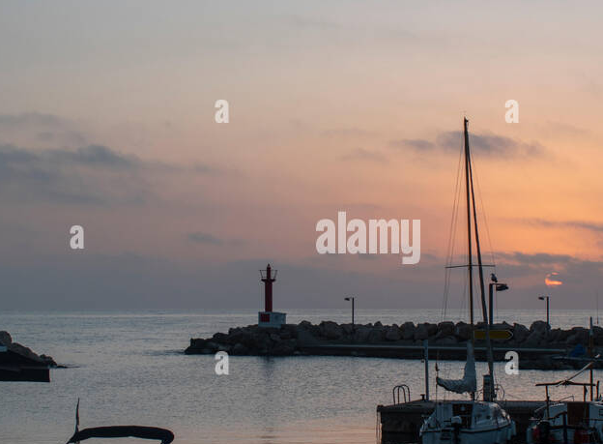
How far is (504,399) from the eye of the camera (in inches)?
2031

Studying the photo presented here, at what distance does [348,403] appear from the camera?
2418 inches

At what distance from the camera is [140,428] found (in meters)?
20.4

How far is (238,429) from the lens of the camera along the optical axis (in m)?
47.8

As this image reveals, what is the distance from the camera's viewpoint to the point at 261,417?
54.0 meters

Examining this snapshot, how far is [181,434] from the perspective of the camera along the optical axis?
4662 centimetres

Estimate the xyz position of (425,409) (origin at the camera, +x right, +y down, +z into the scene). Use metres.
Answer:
(5.30, 8.01, 45.12)

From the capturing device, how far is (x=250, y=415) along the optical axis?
55101 mm

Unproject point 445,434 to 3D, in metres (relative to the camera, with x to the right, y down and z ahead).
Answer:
(5.14, 7.57, 37.54)

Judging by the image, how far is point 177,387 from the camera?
258 ft

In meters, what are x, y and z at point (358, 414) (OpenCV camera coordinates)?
(2.96, 9.90, 54.54)

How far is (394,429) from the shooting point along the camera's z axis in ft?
147
